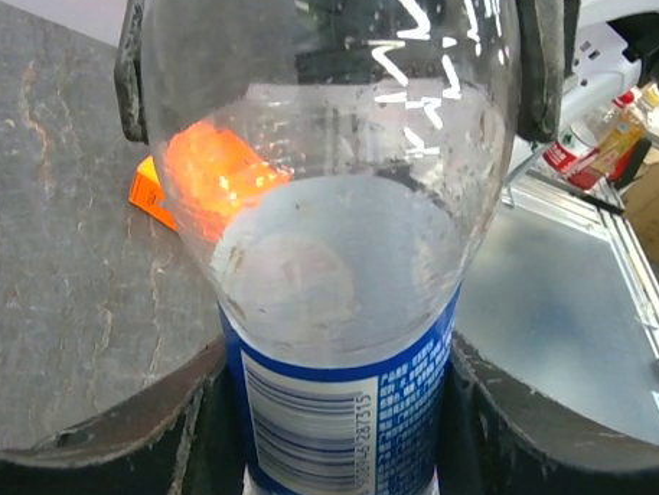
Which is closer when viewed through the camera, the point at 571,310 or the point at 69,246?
the point at 69,246

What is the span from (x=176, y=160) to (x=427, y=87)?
36 millimetres

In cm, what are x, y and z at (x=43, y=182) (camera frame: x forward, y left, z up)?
(51.4, 25.6, 5.8)

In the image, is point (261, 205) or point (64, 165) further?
point (64, 165)

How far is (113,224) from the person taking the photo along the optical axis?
0.52 metres

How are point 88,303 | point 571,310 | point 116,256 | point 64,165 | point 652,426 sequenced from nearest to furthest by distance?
1. point 88,303
2. point 116,256
3. point 64,165
4. point 652,426
5. point 571,310

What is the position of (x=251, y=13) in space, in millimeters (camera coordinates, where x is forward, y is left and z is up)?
(72, 10, 29)

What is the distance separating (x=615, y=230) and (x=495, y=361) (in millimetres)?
484

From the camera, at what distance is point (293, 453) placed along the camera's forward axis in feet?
0.33

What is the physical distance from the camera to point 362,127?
71 mm

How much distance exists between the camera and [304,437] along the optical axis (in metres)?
0.10

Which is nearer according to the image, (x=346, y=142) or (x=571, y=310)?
(x=346, y=142)

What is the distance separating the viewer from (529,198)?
2.919ft

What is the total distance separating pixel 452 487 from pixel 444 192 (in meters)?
0.07

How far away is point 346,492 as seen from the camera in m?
0.10

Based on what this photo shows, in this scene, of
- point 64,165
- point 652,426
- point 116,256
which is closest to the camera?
point 116,256

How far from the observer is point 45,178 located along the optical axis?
1.697 feet

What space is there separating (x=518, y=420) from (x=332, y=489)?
1.47 inches

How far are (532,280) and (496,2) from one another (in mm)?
717

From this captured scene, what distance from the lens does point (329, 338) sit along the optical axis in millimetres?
83

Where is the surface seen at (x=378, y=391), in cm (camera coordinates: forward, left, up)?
(9.1, -0.8, -2.3)

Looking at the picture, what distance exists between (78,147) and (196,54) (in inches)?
21.10

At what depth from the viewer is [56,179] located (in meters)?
0.52
